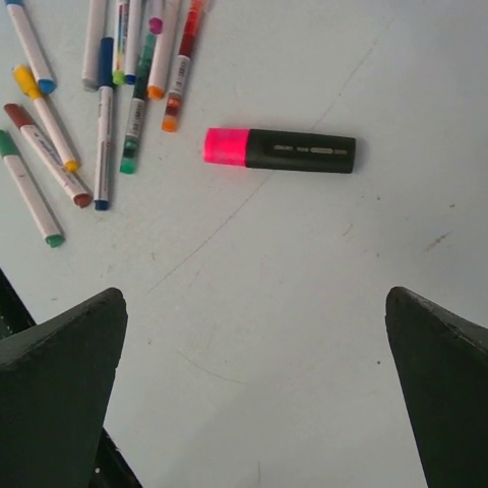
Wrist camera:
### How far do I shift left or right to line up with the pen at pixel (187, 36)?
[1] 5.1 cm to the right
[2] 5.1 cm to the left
[2]

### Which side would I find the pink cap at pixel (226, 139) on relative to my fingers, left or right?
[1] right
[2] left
[2]

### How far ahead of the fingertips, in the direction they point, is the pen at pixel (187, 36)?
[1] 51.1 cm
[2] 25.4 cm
[2]

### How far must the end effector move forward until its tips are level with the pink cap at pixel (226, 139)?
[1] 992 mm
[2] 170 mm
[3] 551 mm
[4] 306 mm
[2]

